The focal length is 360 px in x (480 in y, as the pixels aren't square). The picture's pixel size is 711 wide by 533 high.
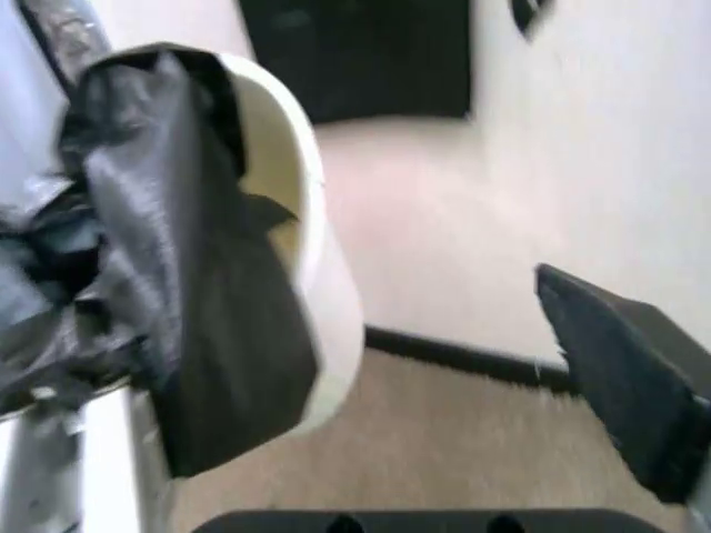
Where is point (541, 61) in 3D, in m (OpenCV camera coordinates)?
(0.215, -0.178, 0.406)

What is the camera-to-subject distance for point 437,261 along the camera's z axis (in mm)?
618

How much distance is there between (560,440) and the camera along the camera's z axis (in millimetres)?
575

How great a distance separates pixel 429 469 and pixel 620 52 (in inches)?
20.12

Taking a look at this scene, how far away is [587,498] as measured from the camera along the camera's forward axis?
1.703 feet

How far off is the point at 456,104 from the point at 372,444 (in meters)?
0.467

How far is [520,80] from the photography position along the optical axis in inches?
16.70

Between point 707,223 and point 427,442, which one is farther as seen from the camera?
point 427,442

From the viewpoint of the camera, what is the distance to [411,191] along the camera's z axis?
569 millimetres

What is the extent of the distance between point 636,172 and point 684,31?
4.62 inches

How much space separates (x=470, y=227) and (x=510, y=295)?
0.385 ft

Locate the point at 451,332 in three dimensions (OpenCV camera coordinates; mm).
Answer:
(191, 90, 692)

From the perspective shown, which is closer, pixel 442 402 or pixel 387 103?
pixel 387 103

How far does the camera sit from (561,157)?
44.9cm

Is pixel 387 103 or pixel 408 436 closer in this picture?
pixel 387 103

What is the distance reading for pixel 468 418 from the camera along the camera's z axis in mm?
641

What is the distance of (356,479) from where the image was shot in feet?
2.102

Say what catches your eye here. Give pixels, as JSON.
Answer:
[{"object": "bag", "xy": [189, 254]}]
